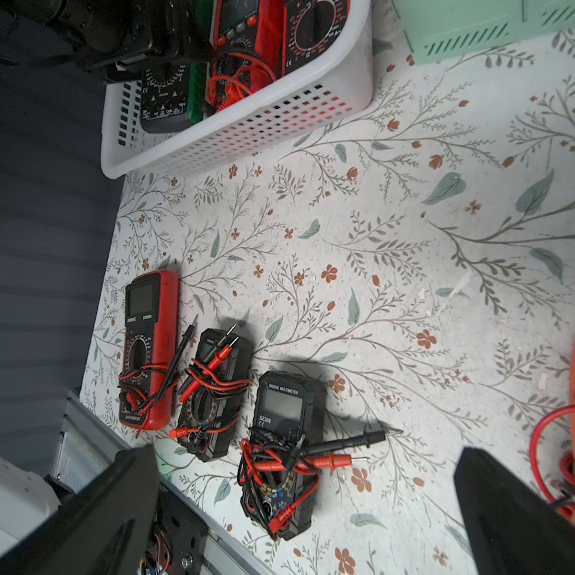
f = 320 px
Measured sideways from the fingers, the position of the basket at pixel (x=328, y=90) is 1.3 cm right.
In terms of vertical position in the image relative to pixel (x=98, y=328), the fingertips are further down.
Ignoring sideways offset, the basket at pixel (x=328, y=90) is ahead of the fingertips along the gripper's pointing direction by 24.8 cm.
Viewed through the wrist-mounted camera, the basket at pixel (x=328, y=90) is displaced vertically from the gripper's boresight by 10.1 cm up.
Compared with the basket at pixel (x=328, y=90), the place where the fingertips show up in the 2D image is lower.
